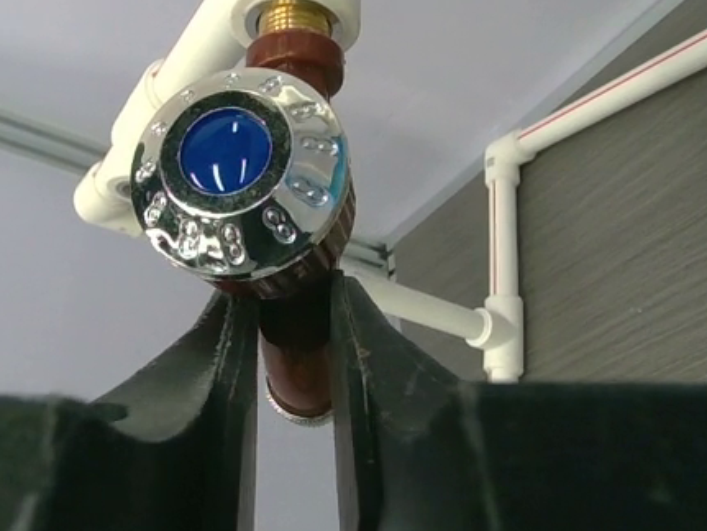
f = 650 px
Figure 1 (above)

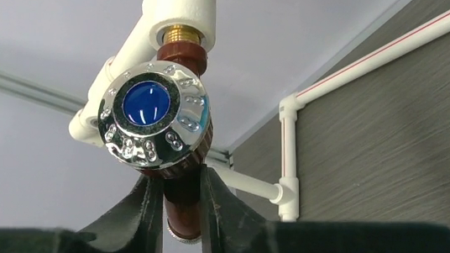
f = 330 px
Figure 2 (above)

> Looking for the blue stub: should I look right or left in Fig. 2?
left
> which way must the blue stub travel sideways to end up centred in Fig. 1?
right
